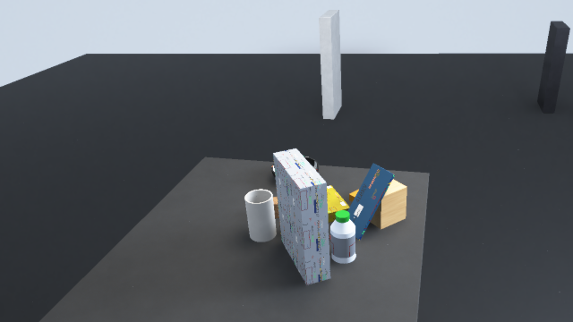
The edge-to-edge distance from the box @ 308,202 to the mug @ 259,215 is 2.2 cm.
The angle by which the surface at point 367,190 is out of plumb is 36 deg.
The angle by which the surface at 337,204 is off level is 0 deg.
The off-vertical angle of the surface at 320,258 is 0 deg.
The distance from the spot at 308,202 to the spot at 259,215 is 22.8 cm.
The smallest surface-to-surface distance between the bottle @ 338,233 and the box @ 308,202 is 2.9 cm.
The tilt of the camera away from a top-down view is 64 deg.
